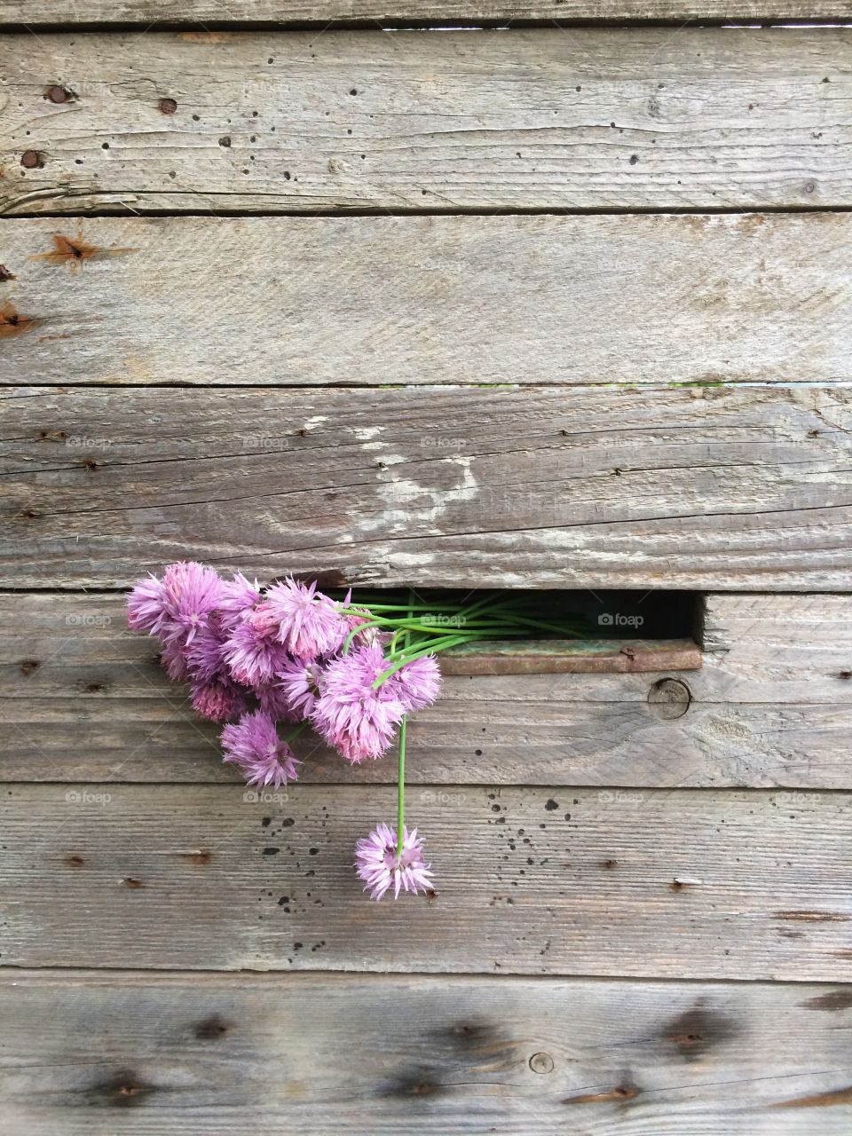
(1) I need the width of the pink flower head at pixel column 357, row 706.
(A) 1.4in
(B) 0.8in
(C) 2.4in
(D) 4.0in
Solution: A
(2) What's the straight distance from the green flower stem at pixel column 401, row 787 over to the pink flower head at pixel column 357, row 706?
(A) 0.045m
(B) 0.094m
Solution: A
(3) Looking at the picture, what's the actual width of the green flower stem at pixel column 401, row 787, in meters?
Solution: 0.003m.
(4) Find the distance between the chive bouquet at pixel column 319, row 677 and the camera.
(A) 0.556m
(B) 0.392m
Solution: B
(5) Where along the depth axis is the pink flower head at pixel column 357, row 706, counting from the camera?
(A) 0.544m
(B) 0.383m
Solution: B
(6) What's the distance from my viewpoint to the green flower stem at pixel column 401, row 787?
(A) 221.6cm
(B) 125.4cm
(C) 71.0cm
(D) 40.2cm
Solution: D
